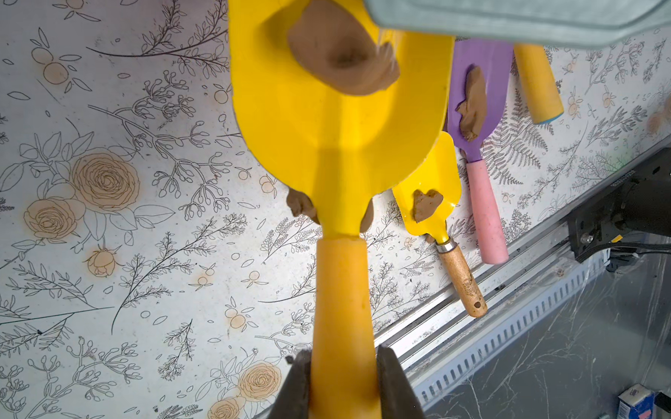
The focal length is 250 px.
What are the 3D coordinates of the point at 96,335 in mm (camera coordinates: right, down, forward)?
(-183, 90, 198)

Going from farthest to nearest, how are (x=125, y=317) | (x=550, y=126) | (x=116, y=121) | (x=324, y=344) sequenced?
(x=550, y=126) → (x=125, y=317) → (x=116, y=121) → (x=324, y=344)

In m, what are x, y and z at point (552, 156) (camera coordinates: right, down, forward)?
(0.260, -0.059, 0.299)

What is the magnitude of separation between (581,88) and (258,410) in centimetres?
48.5

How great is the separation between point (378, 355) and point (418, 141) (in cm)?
7.1

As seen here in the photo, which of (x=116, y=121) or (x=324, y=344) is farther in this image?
(x=116, y=121)

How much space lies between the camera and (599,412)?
17.48 inches

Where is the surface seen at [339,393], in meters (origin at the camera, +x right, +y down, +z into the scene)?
(0.001, 0.049, 0.071)

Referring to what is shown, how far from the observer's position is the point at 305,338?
250 millimetres

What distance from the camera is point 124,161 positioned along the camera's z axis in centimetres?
18.4

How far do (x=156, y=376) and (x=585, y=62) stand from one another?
0.53 meters

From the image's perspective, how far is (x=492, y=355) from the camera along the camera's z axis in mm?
331

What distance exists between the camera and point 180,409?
22.8 cm

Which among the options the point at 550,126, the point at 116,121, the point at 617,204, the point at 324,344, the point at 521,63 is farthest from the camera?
the point at 617,204

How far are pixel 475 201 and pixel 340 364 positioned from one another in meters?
0.24

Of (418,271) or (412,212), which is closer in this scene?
(412,212)

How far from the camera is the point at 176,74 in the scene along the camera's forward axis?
0.18 m

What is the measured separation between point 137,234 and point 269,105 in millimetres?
170

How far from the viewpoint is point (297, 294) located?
23.8 centimetres

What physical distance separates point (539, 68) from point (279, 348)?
351 mm

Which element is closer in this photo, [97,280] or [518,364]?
[97,280]

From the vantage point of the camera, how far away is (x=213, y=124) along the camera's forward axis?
0.19 m

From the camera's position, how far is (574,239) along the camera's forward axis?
327 mm
